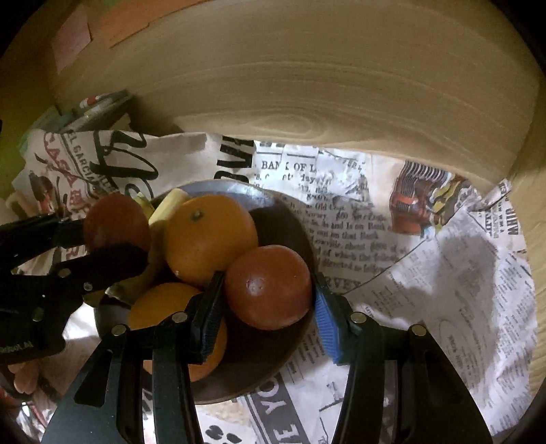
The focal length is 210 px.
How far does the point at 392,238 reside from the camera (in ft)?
0.56

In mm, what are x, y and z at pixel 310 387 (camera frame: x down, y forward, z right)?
(106, 107, 28)

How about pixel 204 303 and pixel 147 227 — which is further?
pixel 147 227

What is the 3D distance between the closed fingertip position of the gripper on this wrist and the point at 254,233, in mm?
34

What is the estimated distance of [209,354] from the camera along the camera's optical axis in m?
0.07

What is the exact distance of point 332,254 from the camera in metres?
0.17

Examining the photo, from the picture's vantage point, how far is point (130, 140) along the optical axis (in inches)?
6.75

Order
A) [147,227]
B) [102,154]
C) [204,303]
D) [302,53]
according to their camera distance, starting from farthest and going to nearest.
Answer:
[102,154] > [302,53] > [147,227] > [204,303]

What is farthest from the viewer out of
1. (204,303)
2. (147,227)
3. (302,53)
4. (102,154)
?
(102,154)

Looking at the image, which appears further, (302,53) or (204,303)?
(302,53)

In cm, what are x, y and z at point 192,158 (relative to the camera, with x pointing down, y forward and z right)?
(-7.5, 21.5, -8.2)

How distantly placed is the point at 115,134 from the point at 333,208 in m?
0.24

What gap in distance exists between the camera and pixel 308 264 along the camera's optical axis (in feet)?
0.47

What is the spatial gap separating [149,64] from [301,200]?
0.25 metres

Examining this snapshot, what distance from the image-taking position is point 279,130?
21.3 cm

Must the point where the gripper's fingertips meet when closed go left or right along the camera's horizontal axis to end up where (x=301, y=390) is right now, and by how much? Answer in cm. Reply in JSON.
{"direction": "right", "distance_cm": 2.1}

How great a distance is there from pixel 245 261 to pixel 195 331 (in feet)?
0.15

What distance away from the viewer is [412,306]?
5.03 inches

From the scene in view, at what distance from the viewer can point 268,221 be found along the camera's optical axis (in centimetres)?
17.3

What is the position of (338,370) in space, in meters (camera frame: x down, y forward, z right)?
(0.096, 0.111, 0.047)

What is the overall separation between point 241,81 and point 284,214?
141 mm

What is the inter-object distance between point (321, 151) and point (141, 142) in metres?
0.19

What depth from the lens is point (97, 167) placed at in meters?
0.17

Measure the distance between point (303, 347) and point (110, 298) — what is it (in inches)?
6.44

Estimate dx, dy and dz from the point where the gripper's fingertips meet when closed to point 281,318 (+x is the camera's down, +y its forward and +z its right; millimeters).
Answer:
(7, -36, 6)

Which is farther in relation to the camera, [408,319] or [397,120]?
[397,120]

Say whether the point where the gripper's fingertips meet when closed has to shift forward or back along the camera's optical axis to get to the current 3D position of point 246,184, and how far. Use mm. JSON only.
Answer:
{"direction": "forward", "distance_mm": 62}
